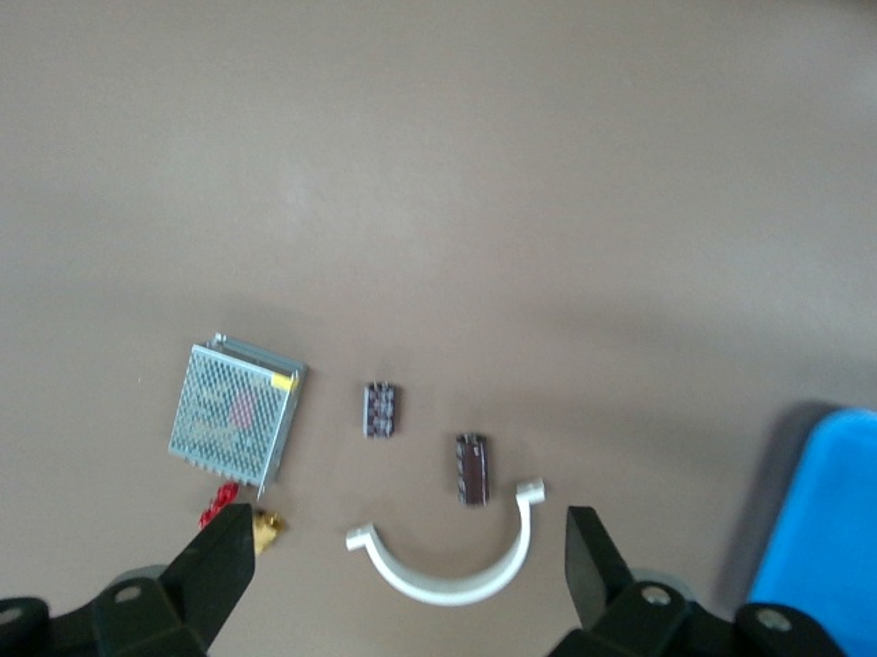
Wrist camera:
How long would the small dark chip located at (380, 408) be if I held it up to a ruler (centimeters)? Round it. 5 cm
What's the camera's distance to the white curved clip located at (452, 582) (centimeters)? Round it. 53 cm
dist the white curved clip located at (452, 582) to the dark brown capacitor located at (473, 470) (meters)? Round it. 0.13 m
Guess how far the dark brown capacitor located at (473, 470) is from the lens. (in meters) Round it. 0.49 m
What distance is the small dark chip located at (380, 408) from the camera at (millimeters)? 492 mm
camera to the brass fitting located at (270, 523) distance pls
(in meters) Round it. 0.53 m
